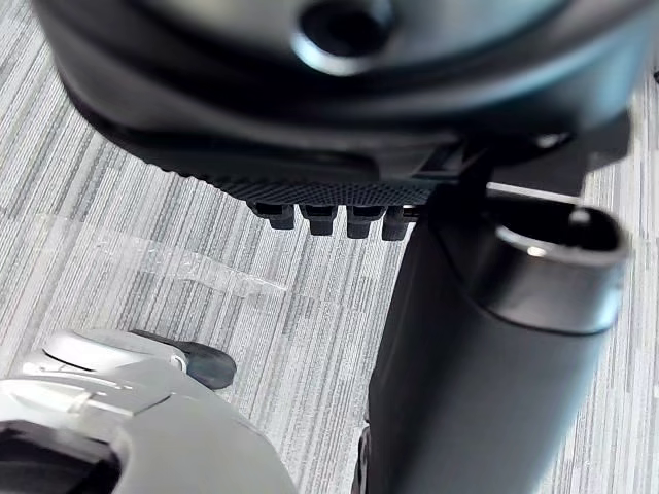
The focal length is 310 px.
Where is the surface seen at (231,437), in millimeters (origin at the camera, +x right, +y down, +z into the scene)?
(-75, 118, 206)

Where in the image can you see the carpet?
[153,205]

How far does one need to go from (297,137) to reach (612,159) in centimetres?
4.9

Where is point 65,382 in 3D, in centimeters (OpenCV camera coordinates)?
(-20.6, 8.9, 22.5)

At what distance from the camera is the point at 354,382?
608 mm

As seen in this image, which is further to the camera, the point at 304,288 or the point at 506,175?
the point at 304,288

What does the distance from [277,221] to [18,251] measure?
0.590 metres

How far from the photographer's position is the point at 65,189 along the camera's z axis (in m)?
0.505

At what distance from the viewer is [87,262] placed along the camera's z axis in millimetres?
505

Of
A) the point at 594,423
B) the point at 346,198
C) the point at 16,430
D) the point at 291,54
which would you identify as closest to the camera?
the point at 291,54

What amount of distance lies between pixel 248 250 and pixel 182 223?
0.399ft

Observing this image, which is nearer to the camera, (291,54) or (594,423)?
(291,54)

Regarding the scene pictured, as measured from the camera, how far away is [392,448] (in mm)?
61

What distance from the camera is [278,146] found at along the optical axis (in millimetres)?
50

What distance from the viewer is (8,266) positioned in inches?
18.73

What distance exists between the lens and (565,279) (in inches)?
1.50

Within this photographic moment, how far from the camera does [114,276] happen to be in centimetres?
51.3

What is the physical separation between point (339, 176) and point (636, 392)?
3.913 ft
